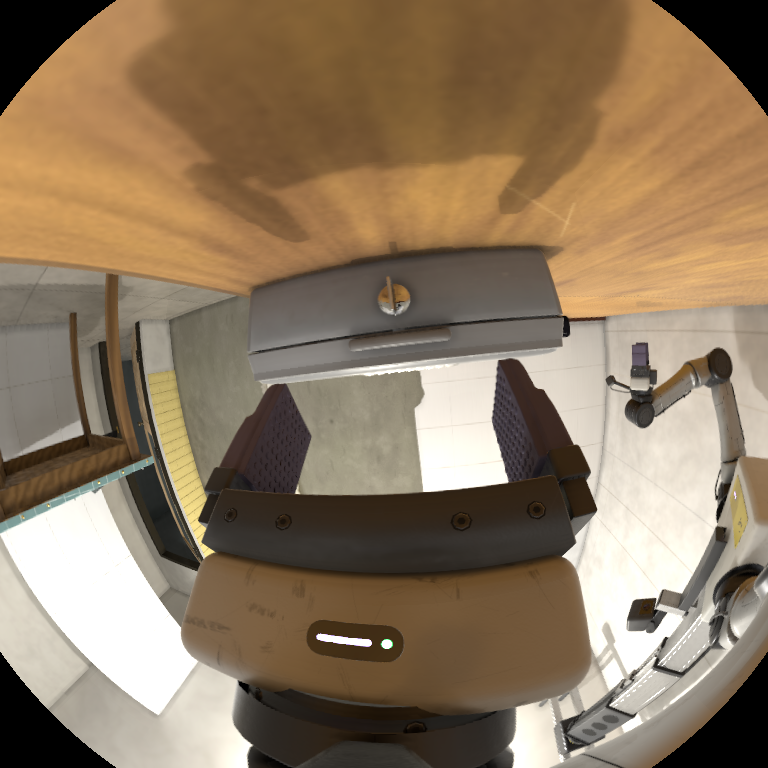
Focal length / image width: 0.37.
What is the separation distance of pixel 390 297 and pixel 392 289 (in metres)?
0.010

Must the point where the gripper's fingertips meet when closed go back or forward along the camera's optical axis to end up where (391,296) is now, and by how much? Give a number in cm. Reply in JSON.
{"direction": "forward", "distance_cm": 2.9}

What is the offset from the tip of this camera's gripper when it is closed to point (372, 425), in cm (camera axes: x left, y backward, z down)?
(7.0, -147.6, 22.9)

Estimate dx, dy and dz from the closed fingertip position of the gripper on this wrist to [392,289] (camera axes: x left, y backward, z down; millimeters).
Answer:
(-1, -36, -67)

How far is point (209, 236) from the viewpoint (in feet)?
0.331

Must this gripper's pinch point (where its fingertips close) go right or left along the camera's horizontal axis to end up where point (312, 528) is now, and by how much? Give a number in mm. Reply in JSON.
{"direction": "left", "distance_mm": 22}

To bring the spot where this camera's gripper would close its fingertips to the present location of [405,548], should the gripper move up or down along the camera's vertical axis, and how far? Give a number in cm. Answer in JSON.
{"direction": "down", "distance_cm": 2.6}

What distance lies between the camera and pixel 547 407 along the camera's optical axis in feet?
0.278

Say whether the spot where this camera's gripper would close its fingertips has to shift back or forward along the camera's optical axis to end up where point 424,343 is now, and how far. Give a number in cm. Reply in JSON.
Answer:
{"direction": "forward", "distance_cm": 5.8}

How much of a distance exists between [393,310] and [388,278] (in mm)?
19

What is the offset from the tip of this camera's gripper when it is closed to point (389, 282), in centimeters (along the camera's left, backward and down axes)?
(0.1, -2.8, -6.9)

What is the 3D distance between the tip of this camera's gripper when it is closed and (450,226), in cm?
10.3

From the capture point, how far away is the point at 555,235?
0.145 meters

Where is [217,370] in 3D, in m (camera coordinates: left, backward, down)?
(1.140, -1.701, -0.092)

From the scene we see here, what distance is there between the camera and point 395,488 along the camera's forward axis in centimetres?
164.8

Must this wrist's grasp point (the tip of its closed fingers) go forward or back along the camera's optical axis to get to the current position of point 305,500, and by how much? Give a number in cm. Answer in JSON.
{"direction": "back", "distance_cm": 6.4}

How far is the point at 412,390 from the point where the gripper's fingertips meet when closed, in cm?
142.4

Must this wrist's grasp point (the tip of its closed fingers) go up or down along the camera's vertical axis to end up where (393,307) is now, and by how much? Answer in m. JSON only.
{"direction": "up", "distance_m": 0.054}

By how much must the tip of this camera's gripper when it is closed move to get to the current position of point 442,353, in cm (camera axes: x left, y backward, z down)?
(-3.6, -5.8, -3.0)
